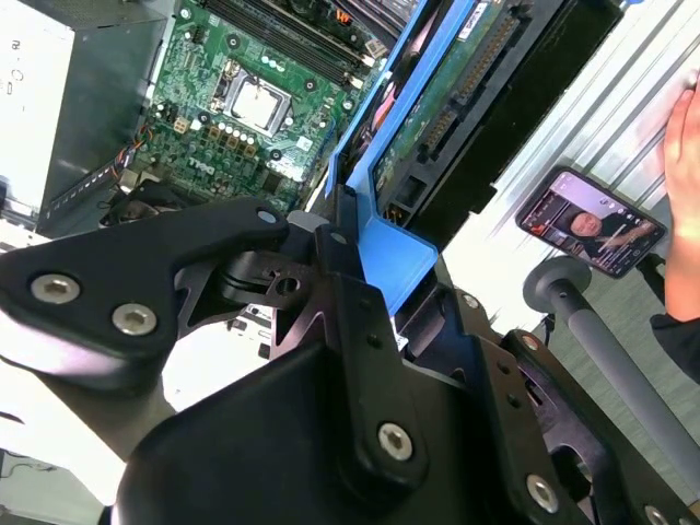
- How wide is the phone, for grasping purposes? [cm] No need to be exact. Digits only.
= 8
